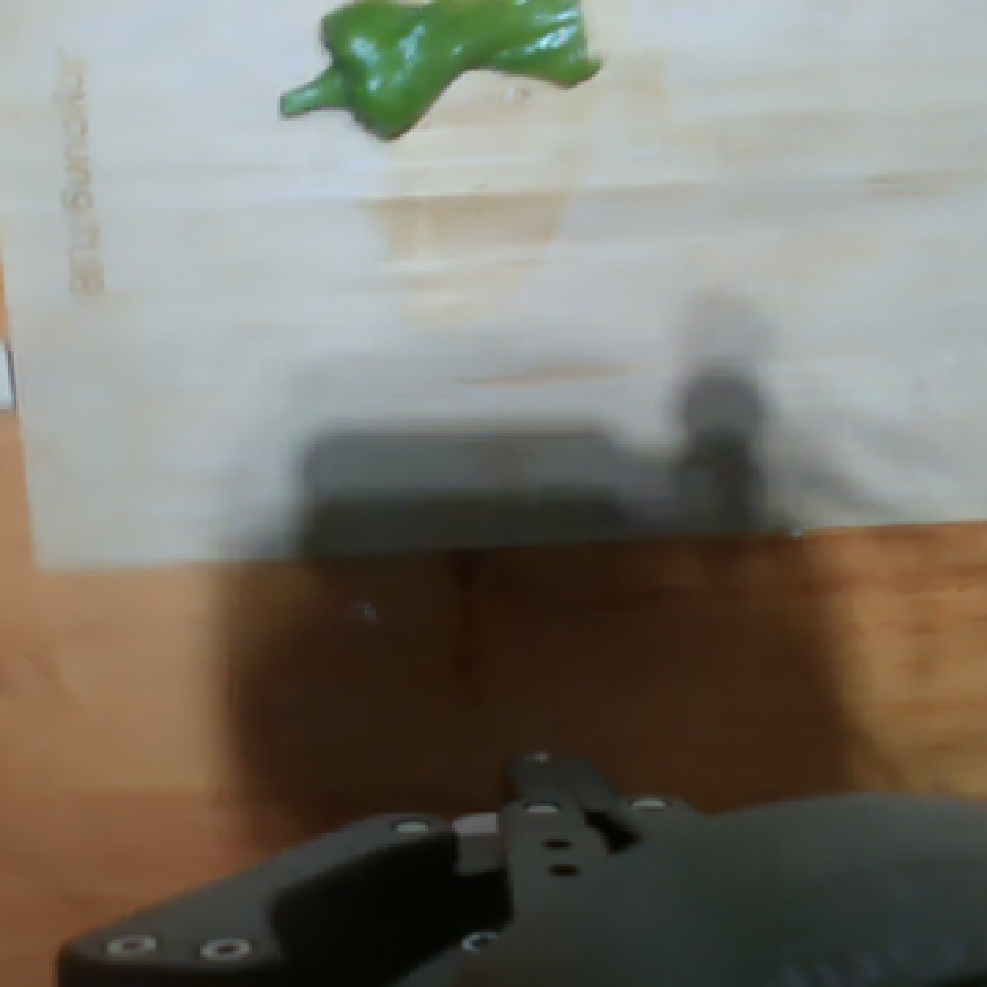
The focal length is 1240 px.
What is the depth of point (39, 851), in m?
0.445
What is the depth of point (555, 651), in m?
0.428
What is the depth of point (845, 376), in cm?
39.9
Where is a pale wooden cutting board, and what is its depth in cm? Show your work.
Location: (645, 305)
Edges: (529, 83), (529, 541)
Size in the image = 541 - 83 = 458 px
Actual size ≈ 14.4 cm
Distance from the camera = focal length × actual size / size in the image = 1240 × 14.4 / 458 = 39.0 cm
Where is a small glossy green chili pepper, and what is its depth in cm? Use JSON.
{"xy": [404, 45], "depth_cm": 35.6}
